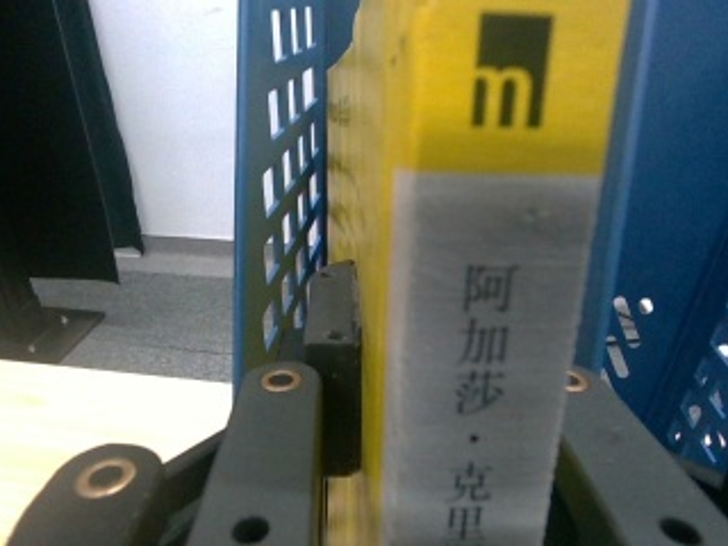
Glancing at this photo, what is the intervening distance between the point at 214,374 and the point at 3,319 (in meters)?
0.630

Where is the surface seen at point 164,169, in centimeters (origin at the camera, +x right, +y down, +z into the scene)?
(-70.9, -36.9, 173.8)

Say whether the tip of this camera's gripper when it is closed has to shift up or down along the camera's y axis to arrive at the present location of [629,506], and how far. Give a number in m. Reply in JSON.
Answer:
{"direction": "down", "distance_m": 0.018}

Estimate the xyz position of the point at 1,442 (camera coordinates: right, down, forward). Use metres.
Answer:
(-0.240, 0.112, 0.319)

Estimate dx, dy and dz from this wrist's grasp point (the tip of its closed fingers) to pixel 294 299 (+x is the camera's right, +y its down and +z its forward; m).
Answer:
(-0.029, 0.002, 0.053)

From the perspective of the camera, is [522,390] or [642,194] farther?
[642,194]

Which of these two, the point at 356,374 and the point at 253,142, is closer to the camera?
the point at 356,374

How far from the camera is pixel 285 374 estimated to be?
75 millimetres

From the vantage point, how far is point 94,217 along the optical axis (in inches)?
49.65

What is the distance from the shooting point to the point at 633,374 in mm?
241

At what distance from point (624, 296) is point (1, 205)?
1.504 meters

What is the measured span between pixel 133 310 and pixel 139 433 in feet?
4.570

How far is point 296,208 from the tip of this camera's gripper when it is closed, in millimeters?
62

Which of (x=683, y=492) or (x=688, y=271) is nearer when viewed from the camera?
(x=683, y=492)

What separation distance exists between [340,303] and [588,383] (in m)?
0.042

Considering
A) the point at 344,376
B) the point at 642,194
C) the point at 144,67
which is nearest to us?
the point at 344,376

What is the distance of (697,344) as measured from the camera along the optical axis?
0.214 m

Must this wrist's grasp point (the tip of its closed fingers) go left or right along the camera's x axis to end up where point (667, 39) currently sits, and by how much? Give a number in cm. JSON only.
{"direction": "right", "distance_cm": 9.8}

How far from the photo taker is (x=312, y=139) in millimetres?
172

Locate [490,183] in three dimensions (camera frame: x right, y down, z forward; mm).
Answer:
(10, -7, 39)

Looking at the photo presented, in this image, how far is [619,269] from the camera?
0.217 metres

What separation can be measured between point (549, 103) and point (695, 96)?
0.183m

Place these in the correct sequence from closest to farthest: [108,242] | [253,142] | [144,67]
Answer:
1. [253,142]
2. [108,242]
3. [144,67]

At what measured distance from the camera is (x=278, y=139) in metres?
0.135

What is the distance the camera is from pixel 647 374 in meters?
0.239

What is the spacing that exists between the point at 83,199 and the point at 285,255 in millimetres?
1306

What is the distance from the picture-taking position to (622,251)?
8.36 inches
